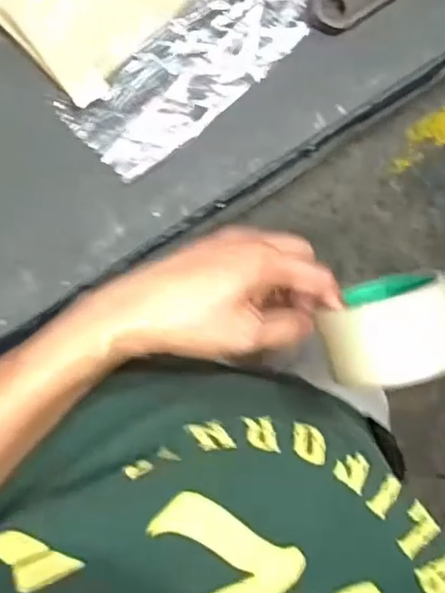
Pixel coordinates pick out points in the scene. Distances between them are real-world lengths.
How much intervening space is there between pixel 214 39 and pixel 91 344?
1.040 feet

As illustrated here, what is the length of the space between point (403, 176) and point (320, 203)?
23.5 cm

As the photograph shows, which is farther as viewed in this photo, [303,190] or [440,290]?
[303,190]

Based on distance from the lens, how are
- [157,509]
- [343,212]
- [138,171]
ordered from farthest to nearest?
[343,212]
[138,171]
[157,509]

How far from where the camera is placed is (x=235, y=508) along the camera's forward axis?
31.7 centimetres

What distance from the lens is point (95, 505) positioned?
30.4 cm

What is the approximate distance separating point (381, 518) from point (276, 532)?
0.229 ft

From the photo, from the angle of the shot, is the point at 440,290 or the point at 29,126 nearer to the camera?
the point at 440,290

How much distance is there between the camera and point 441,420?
4.953 ft

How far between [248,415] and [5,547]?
0.498ft

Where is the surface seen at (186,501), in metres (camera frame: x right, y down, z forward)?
(-0.017, 0.101, 0.312)

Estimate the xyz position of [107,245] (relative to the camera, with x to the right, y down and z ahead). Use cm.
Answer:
(-9.7, -4.4, 50.2)

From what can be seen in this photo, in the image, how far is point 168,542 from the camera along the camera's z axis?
300 millimetres

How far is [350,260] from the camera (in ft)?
4.579

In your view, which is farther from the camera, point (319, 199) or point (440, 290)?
point (319, 199)

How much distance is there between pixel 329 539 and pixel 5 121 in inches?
16.18

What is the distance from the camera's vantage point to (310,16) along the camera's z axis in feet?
1.695

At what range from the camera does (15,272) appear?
513 millimetres

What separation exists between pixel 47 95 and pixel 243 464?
35.3cm

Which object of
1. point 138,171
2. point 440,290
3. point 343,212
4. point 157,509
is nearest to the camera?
point 157,509

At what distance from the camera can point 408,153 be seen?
4.695 feet

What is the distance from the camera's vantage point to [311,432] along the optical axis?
36.5 centimetres

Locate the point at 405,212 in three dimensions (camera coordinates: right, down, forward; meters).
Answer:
(0.460, -0.212, 1.451)
